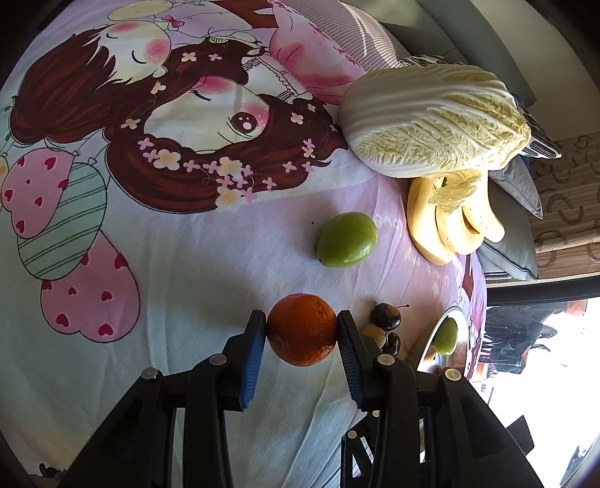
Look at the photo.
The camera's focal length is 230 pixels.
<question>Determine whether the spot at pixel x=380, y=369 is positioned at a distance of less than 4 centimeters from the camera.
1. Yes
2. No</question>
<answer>2</answer>
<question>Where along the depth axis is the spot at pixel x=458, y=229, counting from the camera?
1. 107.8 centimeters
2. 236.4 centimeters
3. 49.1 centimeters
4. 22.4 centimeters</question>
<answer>4</answer>
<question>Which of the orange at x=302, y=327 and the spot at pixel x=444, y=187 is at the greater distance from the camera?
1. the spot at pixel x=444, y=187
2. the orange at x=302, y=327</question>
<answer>1</answer>
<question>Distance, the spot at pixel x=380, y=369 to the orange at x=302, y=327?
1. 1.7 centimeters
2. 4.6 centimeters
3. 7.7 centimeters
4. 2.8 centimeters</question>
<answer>2</answer>
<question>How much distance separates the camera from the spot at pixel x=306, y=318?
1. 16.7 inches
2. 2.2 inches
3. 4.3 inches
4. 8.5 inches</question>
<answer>3</answer>
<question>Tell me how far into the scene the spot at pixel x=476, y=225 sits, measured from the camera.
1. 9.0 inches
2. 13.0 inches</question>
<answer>1</answer>
